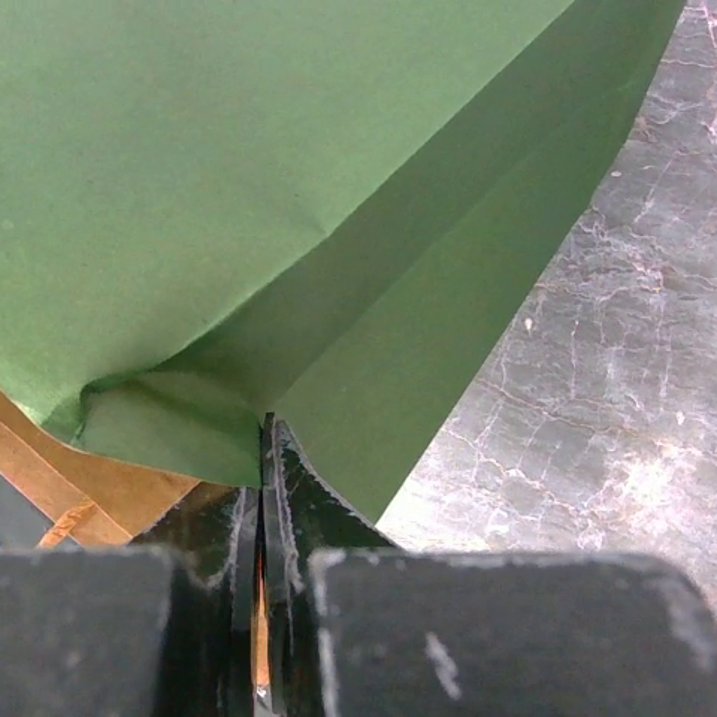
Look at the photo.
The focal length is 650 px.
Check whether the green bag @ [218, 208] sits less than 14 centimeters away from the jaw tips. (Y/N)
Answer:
Y.
